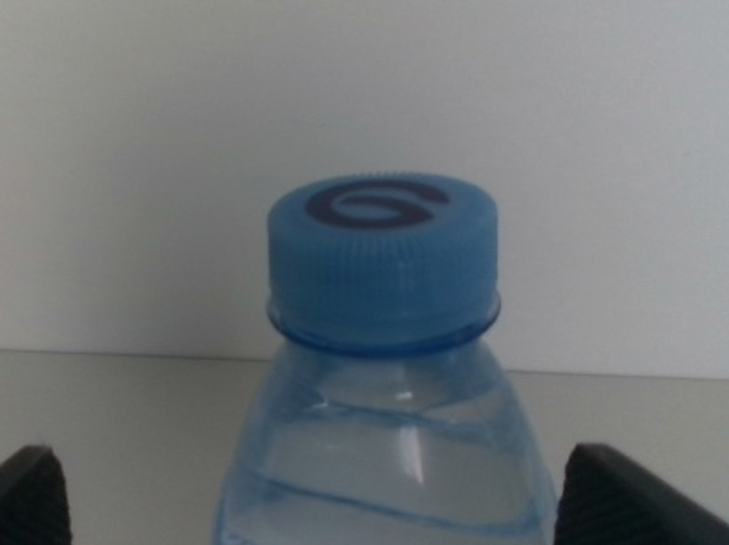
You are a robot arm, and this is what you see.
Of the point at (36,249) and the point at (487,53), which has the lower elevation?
The point at (36,249)
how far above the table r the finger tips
4.6 inches
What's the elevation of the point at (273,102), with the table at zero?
4.7 inches
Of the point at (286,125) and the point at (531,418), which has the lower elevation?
The point at (531,418)
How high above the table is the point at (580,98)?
4.6 inches
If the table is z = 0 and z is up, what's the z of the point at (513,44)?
5.4 inches
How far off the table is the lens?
8.0 inches
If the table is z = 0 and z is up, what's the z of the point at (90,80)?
5.2 inches
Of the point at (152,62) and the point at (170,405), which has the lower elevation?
The point at (170,405)
